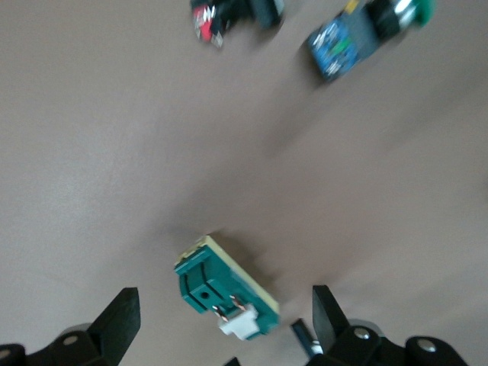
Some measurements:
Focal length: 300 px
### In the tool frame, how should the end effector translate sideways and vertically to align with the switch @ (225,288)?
Left: 0.3 in and down: 1.9 in

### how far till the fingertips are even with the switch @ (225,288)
Roughly 4.0 in

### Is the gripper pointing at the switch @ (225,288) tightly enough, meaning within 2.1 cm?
No

